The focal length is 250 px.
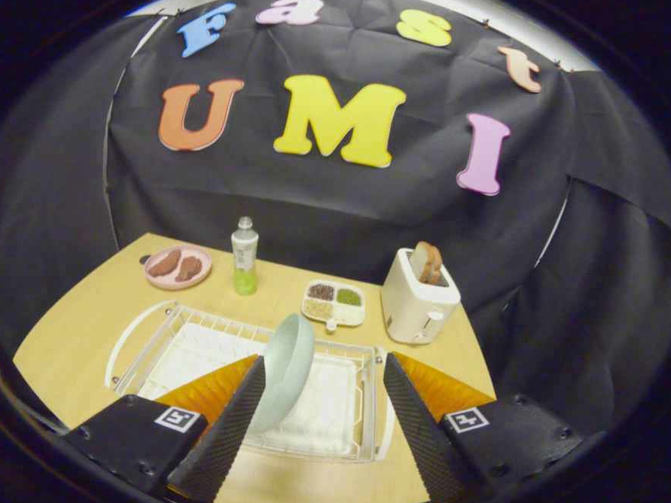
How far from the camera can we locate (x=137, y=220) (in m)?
0.73

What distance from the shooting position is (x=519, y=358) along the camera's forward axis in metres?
0.63

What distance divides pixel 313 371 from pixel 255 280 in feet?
1.00

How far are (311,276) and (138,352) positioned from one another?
534 mm

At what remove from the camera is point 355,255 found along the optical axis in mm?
802

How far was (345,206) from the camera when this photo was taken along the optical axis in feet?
2.40

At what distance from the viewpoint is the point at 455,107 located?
1.859 ft

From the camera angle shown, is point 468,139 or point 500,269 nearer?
point 468,139

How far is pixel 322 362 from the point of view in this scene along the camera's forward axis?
0.42 m

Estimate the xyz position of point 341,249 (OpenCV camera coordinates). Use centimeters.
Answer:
(2.1, -0.7, 79.5)

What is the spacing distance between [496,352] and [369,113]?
3.654ft

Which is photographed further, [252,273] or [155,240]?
[155,240]

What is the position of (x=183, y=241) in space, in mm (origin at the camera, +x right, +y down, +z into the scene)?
(-555, -48, 776)

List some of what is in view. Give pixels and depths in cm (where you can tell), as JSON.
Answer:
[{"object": "rack", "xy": [367, 411], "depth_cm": 29.7}, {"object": "plate", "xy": [290, 370]}]

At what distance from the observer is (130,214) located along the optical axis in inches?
28.32

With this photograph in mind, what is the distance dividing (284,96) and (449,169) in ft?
1.82

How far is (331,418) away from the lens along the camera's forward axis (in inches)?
12.11
